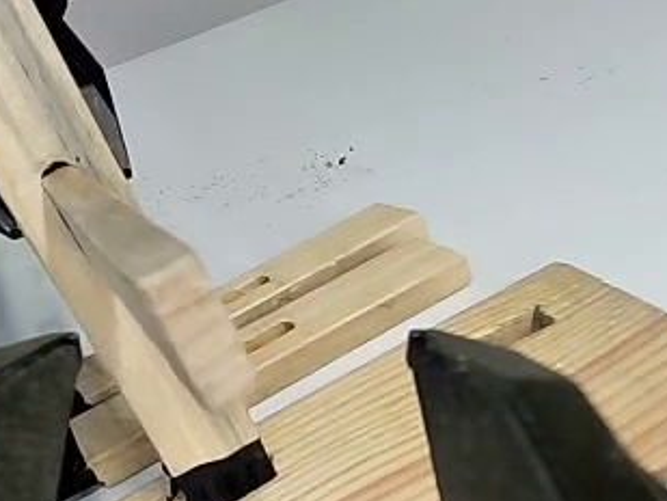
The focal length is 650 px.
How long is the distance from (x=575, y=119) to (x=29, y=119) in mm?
372

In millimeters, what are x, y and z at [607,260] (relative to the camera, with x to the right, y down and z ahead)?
(135, 6, 341)

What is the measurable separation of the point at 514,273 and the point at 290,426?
0.16 m

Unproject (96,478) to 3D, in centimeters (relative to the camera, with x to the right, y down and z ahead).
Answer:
(-10.4, 9.9, 27.1)

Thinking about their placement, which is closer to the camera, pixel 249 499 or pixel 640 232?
pixel 249 499

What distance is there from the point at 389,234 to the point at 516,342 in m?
0.12

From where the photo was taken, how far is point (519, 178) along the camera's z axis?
42.3cm

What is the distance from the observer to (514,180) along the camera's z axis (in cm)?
42.2

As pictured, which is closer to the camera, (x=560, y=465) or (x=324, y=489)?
(x=560, y=465)

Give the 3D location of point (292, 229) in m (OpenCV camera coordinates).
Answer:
(-0.028, -0.013, 0.432)

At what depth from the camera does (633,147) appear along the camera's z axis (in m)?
0.42

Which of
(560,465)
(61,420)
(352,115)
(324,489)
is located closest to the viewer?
(560,465)

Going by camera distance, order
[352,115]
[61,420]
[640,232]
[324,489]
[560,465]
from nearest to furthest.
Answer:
1. [560,465]
2. [61,420]
3. [324,489]
4. [640,232]
5. [352,115]

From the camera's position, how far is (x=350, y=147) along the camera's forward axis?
0.51 metres

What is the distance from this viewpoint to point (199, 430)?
0.22m

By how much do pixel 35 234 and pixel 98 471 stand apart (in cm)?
11.6

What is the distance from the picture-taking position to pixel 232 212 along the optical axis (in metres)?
0.47

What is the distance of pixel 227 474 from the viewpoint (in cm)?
22.6

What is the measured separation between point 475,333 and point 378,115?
30.6 cm

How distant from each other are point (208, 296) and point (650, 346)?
0.594 feet

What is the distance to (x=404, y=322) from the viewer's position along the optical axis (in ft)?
1.08

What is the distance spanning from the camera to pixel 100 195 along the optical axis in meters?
0.19

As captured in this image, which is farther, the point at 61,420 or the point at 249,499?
the point at 249,499
